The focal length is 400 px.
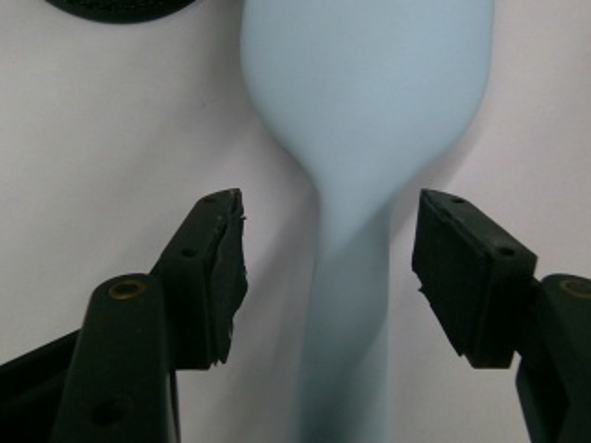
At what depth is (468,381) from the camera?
137 millimetres

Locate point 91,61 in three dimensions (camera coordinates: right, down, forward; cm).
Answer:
(-7.0, -5.5, 13.8)

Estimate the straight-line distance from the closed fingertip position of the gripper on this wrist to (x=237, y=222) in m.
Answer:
0.029

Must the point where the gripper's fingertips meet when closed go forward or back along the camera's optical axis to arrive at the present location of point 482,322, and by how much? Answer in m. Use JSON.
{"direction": "back", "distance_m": 0.035}

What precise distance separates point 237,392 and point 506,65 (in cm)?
15.3

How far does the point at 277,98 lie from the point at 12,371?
82 millimetres

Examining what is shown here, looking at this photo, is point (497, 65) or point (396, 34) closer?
point (396, 34)

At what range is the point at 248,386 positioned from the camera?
0.434ft

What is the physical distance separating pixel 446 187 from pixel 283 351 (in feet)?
0.267

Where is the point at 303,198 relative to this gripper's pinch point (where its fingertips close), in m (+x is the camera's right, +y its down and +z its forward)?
(-0.009, -0.010, 0.028)

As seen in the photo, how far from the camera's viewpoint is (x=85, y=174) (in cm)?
13.5

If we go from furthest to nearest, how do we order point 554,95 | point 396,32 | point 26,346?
1. point 554,95
2. point 26,346
3. point 396,32

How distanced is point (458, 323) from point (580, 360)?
0.030 meters

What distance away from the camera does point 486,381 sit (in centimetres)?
13.8

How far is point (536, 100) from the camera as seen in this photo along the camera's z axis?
0.488 feet

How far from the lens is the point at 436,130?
0.109 metres

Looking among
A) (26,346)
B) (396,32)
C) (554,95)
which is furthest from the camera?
(554,95)

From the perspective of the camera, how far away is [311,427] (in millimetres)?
97

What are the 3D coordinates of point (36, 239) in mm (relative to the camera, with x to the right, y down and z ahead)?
(-85, 6, 132)

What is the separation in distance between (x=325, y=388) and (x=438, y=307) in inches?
1.30

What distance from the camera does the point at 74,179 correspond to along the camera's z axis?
135 millimetres

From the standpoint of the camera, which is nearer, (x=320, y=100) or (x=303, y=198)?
(x=320, y=100)

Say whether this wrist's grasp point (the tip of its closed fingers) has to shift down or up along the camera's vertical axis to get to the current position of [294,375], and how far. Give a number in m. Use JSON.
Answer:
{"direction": "down", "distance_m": 0.049}

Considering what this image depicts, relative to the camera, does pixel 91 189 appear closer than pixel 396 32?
No

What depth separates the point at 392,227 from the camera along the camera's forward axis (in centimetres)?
14.1

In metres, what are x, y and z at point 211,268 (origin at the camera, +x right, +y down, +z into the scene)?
(-0.016, 0.009, 0.076)

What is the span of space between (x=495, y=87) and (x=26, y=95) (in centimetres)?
16.6
